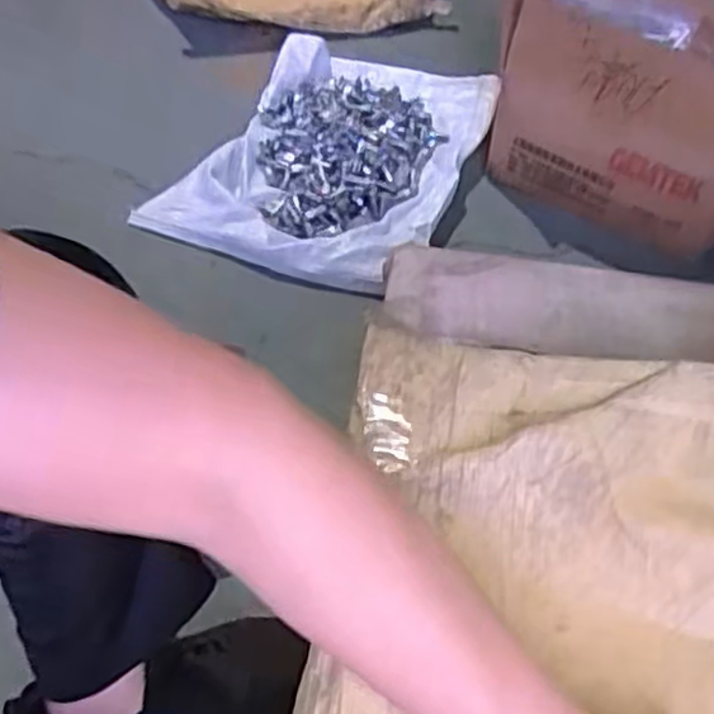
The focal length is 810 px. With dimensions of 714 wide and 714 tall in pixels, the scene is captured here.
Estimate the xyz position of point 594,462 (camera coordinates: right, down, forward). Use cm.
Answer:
(13.7, 6.1, 45.3)

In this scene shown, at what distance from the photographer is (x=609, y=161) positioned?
109.2 centimetres

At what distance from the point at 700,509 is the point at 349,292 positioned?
0.65 metres

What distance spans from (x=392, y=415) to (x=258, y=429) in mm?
226

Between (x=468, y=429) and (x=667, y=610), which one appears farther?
(x=468, y=429)

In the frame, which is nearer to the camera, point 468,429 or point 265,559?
point 265,559

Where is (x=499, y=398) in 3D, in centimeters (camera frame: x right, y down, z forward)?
(8.9, 2.6, 49.5)

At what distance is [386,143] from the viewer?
123.0 centimetres

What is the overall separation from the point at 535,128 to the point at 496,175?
106 millimetres

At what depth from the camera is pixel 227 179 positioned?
1144 millimetres

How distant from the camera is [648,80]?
1004 millimetres

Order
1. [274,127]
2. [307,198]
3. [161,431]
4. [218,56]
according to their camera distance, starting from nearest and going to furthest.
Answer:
[161,431] < [307,198] < [274,127] < [218,56]

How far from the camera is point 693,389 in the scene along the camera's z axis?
0.48 m

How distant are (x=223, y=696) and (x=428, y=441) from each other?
0.929 feet

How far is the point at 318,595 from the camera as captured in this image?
29.2cm

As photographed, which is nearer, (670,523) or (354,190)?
(670,523)

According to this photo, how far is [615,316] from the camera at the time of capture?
1.926ft

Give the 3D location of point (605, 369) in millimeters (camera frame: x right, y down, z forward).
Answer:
(156, 8, 493)

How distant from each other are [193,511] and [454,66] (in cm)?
128.3

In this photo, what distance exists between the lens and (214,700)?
24.19 inches

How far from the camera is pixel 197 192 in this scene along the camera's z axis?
1115 mm

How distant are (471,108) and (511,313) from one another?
0.81 metres

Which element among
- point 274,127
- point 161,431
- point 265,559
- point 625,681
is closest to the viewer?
point 161,431
